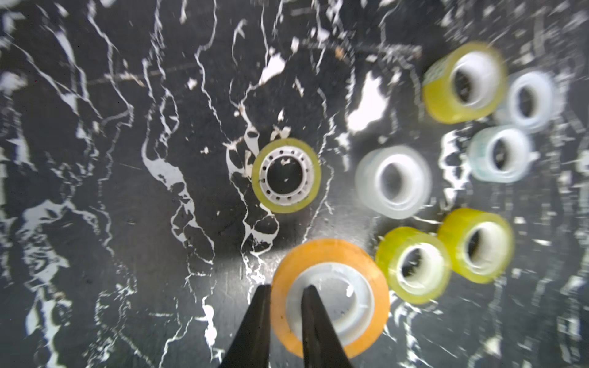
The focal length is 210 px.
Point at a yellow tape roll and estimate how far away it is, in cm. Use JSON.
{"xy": [481, 257], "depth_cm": 16.2}
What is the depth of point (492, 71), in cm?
14.4
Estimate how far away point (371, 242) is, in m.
0.160
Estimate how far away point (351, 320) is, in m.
0.099
